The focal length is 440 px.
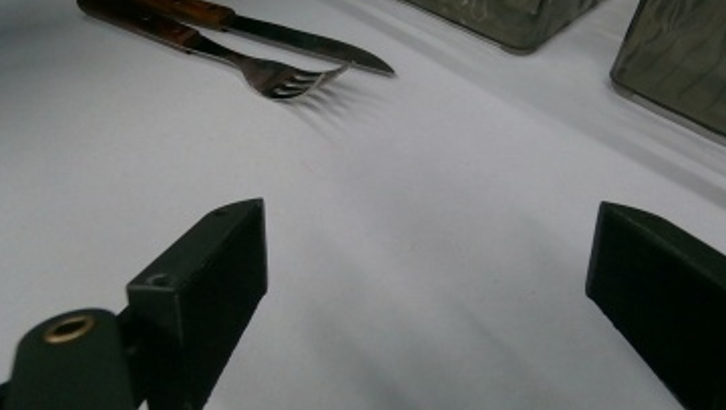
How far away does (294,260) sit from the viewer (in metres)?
0.151

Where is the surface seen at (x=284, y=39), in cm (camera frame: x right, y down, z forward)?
(-4.1, -8.8, 23.1)

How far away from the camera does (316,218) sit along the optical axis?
0.528 ft

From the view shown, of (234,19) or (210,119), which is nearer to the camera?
(210,119)

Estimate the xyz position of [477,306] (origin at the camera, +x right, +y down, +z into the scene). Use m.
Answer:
(0.035, 0.031, 0.133)

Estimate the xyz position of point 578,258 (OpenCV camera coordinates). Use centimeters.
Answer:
(7.0, 1.7, 13.9)

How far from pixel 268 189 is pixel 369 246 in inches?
1.90

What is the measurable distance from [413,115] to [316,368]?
0.364 feet

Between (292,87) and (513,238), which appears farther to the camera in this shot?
(292,87)

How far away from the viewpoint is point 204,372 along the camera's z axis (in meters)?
0.067

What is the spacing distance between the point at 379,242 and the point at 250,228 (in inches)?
3.03

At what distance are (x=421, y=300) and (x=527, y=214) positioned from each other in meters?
0.050

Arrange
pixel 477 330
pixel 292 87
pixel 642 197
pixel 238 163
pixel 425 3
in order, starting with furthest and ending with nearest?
pixel 425 3 → pixel 292 87 → pixel 238 163 → pixel 642 197 → pixel 477 330

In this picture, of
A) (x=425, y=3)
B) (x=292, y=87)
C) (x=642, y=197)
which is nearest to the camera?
(x=642, y=197)

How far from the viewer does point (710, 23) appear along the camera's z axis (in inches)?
5.59

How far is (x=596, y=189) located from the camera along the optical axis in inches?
6.07

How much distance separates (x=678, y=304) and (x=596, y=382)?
0.057 metres

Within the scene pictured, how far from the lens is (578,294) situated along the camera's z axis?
132 mm

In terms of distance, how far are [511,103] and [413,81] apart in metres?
0.046

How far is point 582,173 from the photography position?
15.9 centimetres

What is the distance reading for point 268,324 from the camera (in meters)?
0.138

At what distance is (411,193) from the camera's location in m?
0.163

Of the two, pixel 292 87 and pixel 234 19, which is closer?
pixel 292 87
